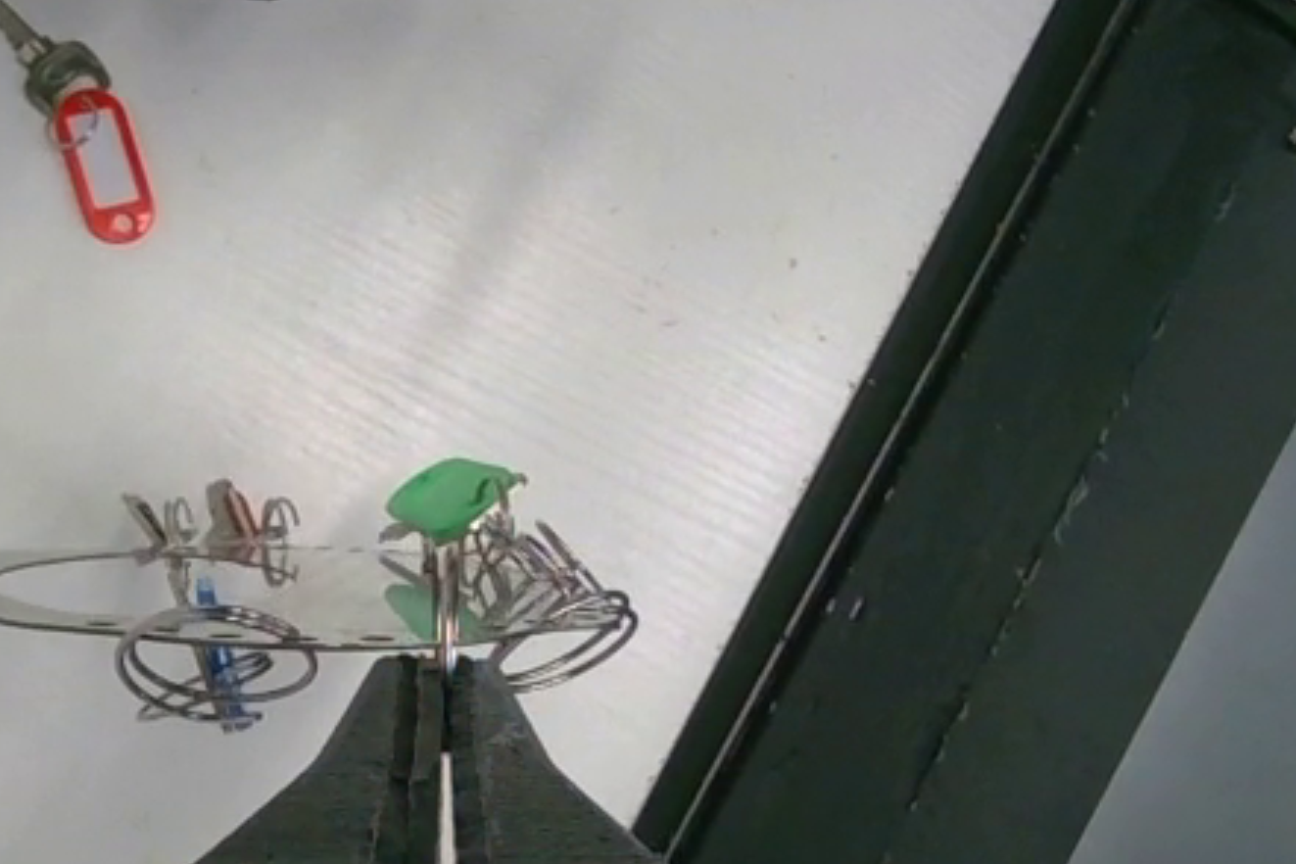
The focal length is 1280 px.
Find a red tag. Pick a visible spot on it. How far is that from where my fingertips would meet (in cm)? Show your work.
Where the fingertips would meet: pixel (450, 688), depth ~ 14.9 cm
Red tag: pixel (95, 136), depth ~ 40.0 cm
Ahead = object depth - fingertip depth = 40.0 - 14.9 = 25.1 cm
Right of the fingertips ~ -11.4 cm
Down from the fingertips ~ -14.2 cm
Distance = sqrt(ahead**2 + right**2 + down**2) = sqrt(25.1**2 + (-11.4)**2 + (-14.2)**2) = 31.0 cm
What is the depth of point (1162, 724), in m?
0.464
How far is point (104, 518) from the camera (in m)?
0.404
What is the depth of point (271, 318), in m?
0.410
